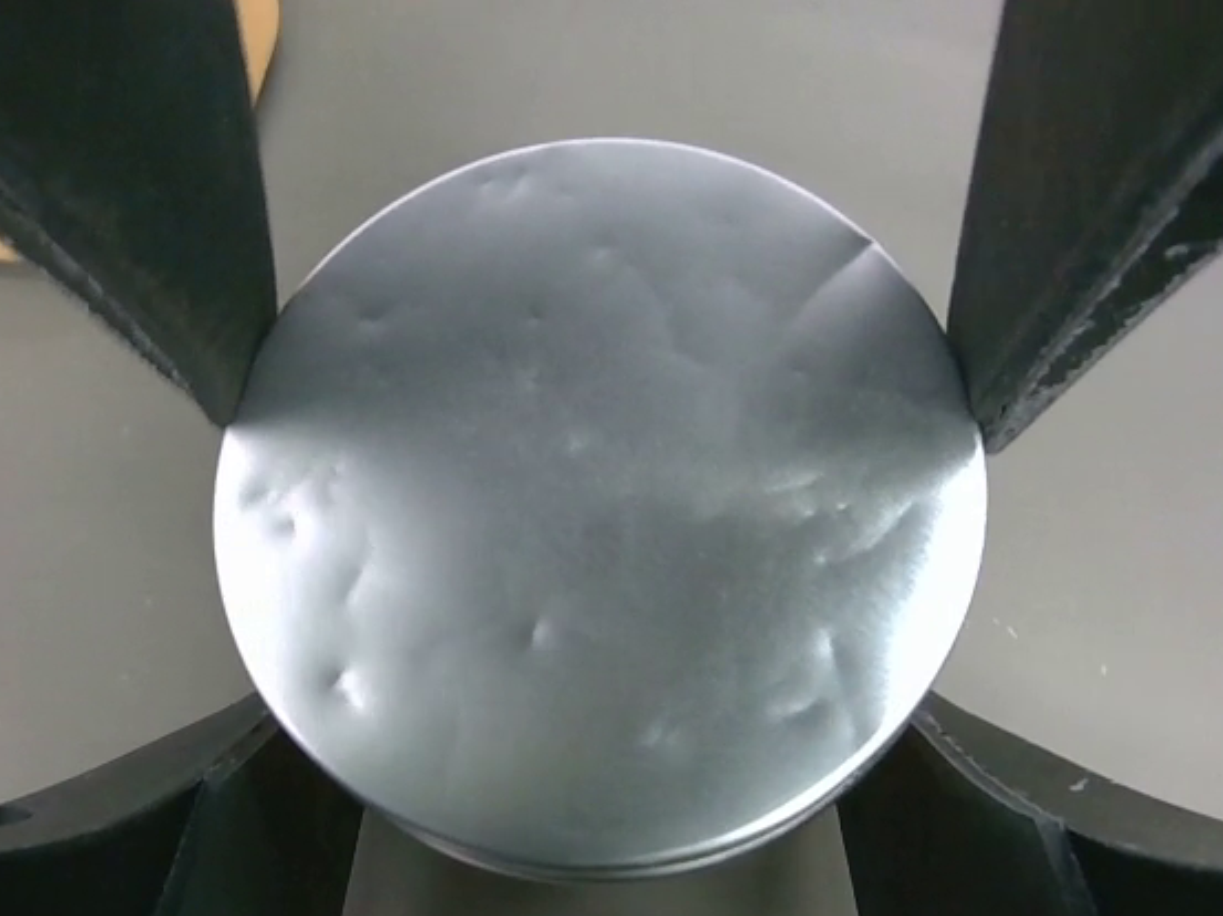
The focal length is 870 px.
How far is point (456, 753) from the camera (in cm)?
8.1
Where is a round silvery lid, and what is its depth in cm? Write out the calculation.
Pixel: (600, 485)
Opposite edges: (400, 820), (803, 190)
Apparent span = sqrt((803 - 400)**2 + (820 - 190)**2) = 748 px
True span ~ 8.0 cm
Distance = focal length * true span / apparent span = 870 * 8.0 / 748 = 9.3 cm
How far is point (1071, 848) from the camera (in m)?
0.067
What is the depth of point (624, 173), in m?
0.099
